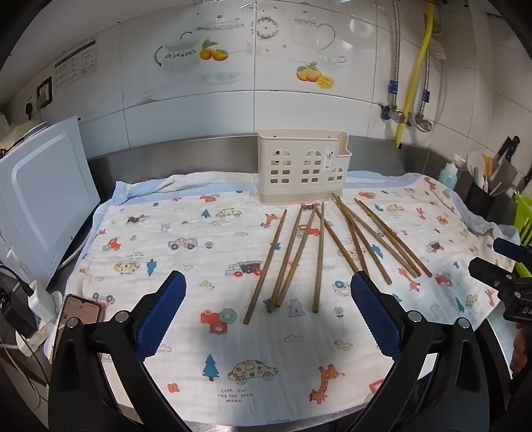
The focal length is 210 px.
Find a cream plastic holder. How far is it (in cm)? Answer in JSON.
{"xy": [303, 165], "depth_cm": 38.1}
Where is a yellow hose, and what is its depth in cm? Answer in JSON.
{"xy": [407, 108], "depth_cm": 46.0}
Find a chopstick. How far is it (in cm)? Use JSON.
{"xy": [279, 227], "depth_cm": 36.2}
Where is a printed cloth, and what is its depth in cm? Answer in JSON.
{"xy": [296, 363], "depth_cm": 17.9}
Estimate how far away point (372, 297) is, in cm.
8.2
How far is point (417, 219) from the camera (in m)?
0.39
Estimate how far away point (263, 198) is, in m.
0.42
